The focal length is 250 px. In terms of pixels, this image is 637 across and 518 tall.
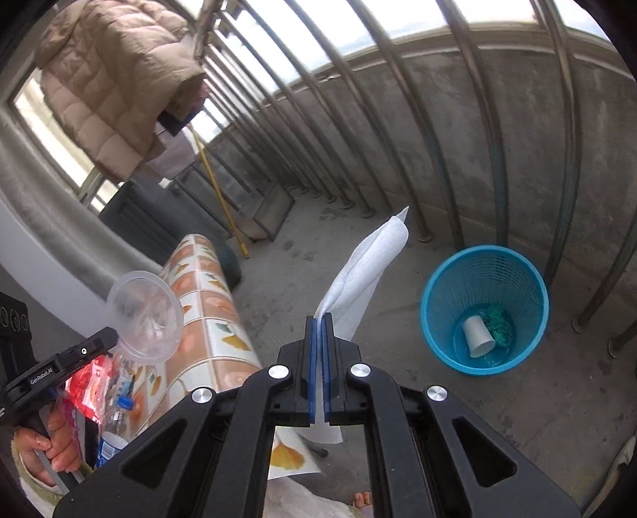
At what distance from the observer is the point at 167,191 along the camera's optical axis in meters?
1.107

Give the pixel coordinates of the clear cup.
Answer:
[147, 315]

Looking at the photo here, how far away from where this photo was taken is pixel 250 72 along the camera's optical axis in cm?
71.9

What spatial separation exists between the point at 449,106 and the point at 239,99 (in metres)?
1.030

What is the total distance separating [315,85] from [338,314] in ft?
2.148

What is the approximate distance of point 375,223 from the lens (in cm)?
97.2

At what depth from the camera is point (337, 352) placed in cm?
9.1

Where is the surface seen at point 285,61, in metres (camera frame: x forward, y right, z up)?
(0.585, -0.103, 0.618)

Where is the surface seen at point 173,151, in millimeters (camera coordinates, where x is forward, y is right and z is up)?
(1126, -814, 611)

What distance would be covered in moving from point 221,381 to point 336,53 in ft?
2.037

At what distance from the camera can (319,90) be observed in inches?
21.90

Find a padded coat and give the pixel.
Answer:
(114, 78)

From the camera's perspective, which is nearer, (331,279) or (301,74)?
(301,74)

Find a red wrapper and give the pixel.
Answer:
(92, 385)

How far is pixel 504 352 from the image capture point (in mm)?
416

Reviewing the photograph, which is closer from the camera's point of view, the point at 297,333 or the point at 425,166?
the point at 425,166

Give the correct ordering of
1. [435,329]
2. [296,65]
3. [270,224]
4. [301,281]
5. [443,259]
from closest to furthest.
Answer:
[435,329]
[296,65]
[443,259]
[301,281]
[270,224]

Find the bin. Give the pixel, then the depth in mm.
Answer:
[439,303], 470 mm

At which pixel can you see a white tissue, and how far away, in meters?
(365, 275), 0.136 meters

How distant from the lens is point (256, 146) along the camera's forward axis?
4.669 feet

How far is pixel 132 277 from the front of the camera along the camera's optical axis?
0.174 meters

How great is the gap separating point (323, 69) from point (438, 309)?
769 mm

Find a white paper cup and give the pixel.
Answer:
[477,335]
